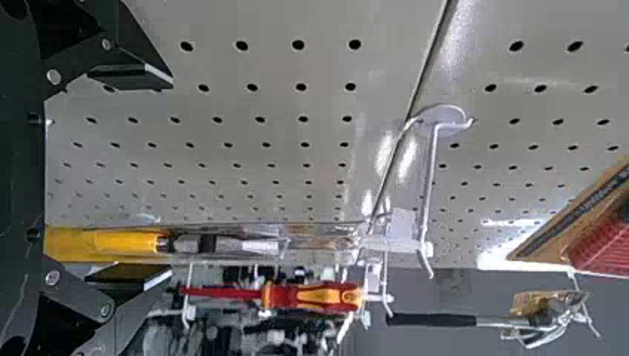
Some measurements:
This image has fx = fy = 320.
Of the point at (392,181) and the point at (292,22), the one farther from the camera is the point at (392,181).
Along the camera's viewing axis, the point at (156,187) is 0.30 m out.
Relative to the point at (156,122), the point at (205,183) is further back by 0.08 m.
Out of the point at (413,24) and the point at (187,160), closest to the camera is the point at (413,24).
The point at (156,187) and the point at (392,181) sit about 0.22 m from each other.
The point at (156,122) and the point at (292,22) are 0.12 m apart.
